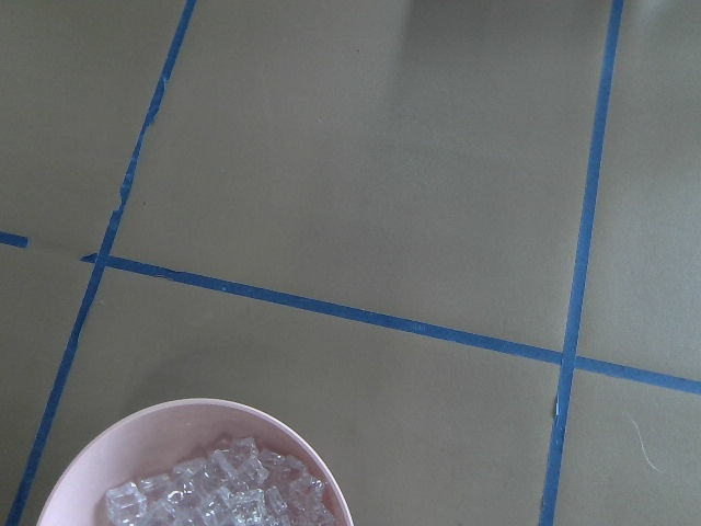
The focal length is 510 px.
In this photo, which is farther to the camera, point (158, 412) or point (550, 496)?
point (550, 496)

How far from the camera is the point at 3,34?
1.646 feet

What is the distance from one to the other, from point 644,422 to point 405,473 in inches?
7.46

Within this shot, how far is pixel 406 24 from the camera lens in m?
0.48

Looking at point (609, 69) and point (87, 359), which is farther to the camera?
point (609, 69)

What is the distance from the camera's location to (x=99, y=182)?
0.46 metres

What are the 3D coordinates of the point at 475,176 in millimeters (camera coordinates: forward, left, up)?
(443, -108, 74)

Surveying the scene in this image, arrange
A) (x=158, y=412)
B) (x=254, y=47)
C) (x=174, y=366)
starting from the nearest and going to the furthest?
(x=158, y=412) → (x=174, y=366) → (x=254, y=47)

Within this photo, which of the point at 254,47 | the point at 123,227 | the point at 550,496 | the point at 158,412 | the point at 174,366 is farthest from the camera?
the point at 254,47

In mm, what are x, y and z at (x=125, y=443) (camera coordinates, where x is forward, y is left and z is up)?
(336, 150, -121)

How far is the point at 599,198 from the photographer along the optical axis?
0.43 m

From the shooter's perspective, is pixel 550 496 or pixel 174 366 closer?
pixel 550 496

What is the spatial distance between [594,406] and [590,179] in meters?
0.19

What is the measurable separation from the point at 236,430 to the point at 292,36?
35.7 centimetres

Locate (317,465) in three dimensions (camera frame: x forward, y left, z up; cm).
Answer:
(31.8, 2.2, -12.8)

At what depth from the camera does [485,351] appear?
0.41 meters

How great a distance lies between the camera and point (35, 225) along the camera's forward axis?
455 mm

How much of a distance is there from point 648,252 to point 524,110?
0.16 m

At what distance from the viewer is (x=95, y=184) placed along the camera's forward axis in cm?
46.0

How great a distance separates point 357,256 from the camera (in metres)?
0.43

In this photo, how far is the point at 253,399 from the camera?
1.348ft

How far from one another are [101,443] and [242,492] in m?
0.10

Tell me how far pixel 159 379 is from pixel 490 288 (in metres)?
0.28
